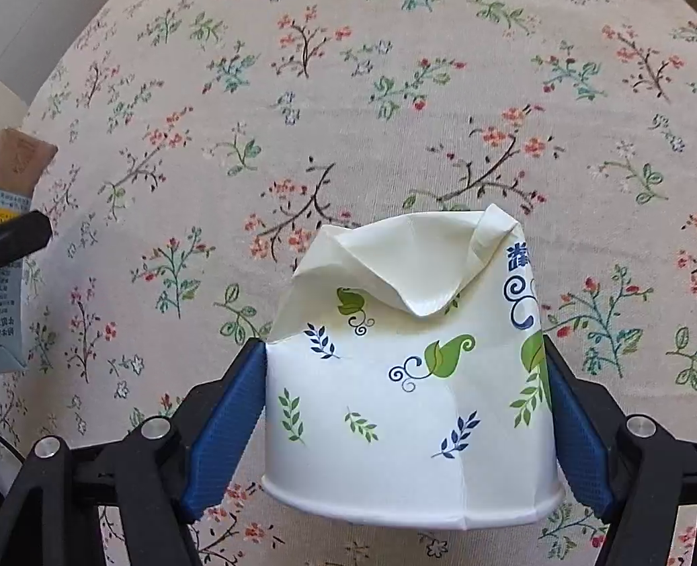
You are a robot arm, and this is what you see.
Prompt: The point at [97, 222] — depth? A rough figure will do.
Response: 9 inches or so.

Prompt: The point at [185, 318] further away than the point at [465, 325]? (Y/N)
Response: Y.

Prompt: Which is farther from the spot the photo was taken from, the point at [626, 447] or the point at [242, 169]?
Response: Probably the point at [242, 169].

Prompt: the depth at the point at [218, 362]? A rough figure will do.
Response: 7 inches or so.

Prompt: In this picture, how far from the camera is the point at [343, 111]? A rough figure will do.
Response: It's 8 inches away.

